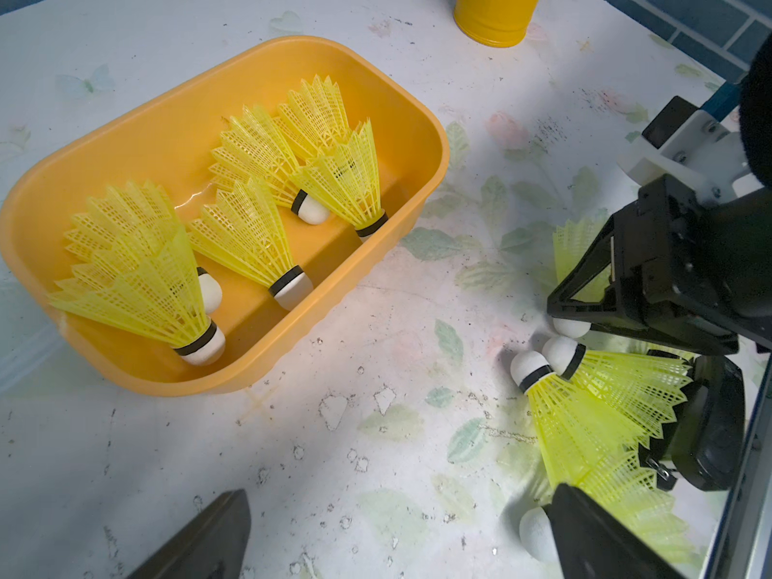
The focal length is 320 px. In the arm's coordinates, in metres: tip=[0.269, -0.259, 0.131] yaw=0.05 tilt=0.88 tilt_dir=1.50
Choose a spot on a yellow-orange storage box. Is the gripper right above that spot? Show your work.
Yellow-orange storage box: at (227, 381)
Going straight down, the gripper lands at: (371, 474)
Error right in the image: about -0.075 m
Error up in the image: about 0.041 m
Image right, in the arm's axes = (cos(yaw), sin(yaw)) = (cos(0.05), sin(0.05)) = (0.999, 0.050)
Image up, in the arm's axes = (-sin(yaw), cos(yaw)) = (-0.050, 0.999)
Move = error right * image right + error up * image up = -0.075 * (0.999, 0.050) + 0.041 * (-0.050, 0.999) = (-0.077, 0.037) m
Target = tip + move = (0.269, -0.259) + (-0.077, 0.037) = (0.192, -0.222) m
Length of the move = sqrt((-0.077)^2 + 0.037^2) = 0.085 m
Lined up (within 0.02 m)? 0.085 >= 0.02, so no
